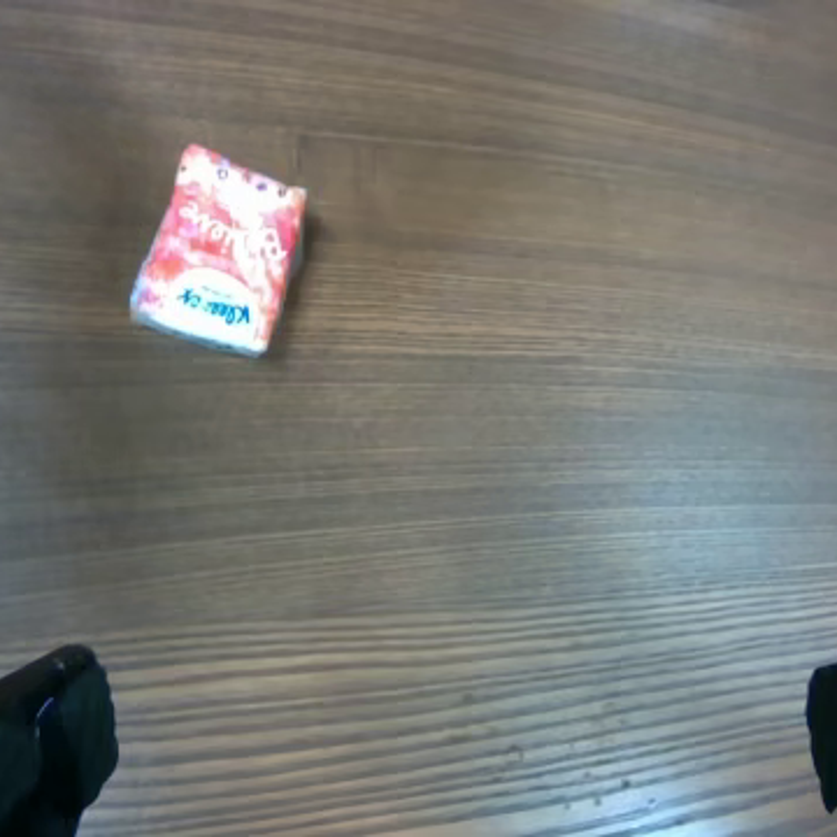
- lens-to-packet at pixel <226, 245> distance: 12.0 inches
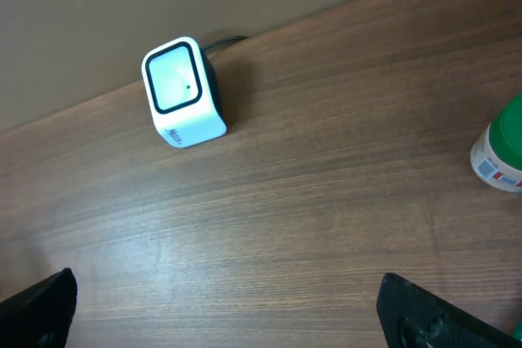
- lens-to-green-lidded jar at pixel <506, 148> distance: 9.6 inches
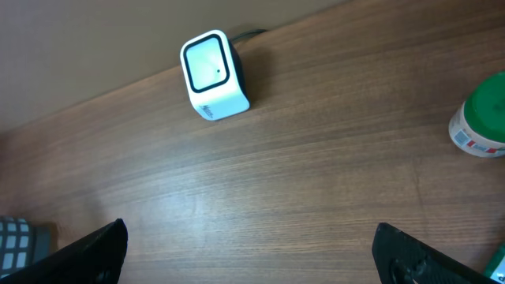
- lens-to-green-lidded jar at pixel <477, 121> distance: 9.6 inches
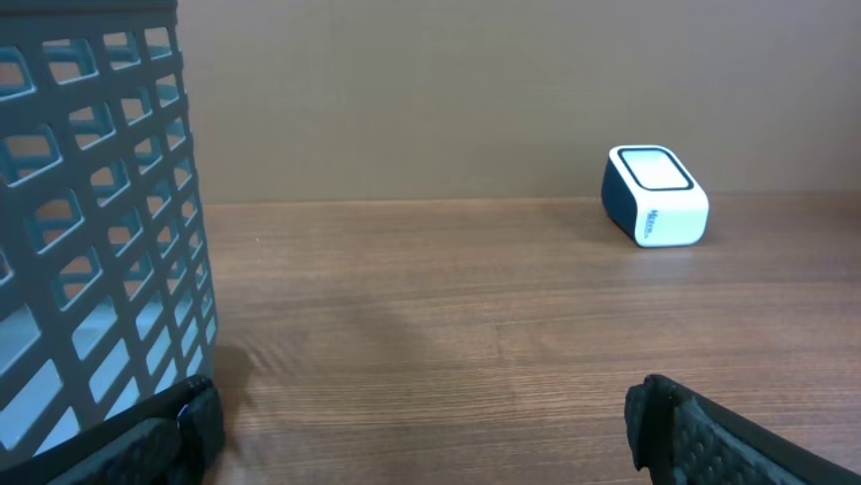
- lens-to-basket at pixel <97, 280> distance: 6.6 inches
